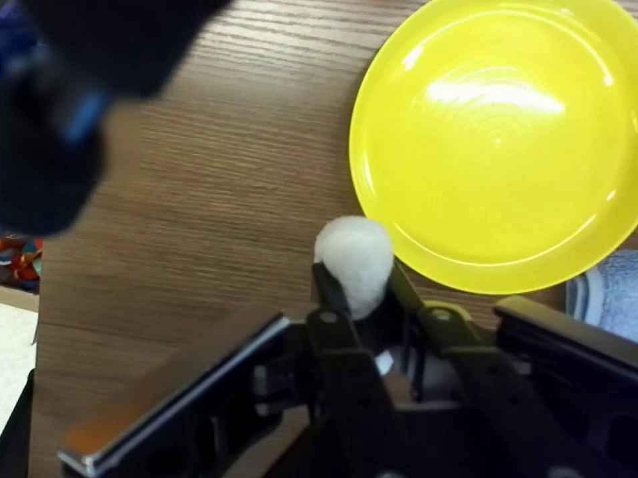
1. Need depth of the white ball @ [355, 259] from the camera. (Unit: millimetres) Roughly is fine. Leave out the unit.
156
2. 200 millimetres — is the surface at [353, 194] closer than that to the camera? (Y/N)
N
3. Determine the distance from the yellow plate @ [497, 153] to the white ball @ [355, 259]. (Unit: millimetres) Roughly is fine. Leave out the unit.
200
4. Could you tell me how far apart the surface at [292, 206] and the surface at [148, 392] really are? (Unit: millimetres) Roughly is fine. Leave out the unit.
222
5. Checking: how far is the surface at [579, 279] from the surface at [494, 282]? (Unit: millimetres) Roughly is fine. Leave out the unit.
50
